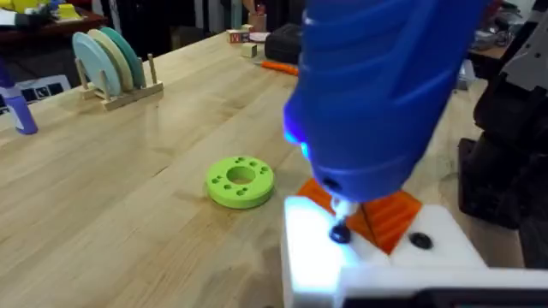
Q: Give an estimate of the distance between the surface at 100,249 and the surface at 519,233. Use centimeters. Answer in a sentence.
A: From the surface at 100,249 to the surface at 519,233 it is 49.1 cm.
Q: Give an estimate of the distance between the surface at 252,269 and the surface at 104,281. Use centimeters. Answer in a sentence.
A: From the surface at 252,269 to the surface at 104,281 it is 14.2 cm.
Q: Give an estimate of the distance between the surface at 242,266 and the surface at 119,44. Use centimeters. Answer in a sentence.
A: From the surface at 242,266 to the surface at 119,44 it is 45.1 cm.
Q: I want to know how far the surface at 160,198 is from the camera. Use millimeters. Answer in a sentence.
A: The range from the camera to the surface at 160,198 is 393 mm.
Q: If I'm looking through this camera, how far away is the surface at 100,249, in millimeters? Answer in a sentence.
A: In this image, the depth of the surface at 100,249 is roughly 327 mm.
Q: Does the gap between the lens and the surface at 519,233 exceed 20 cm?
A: yes
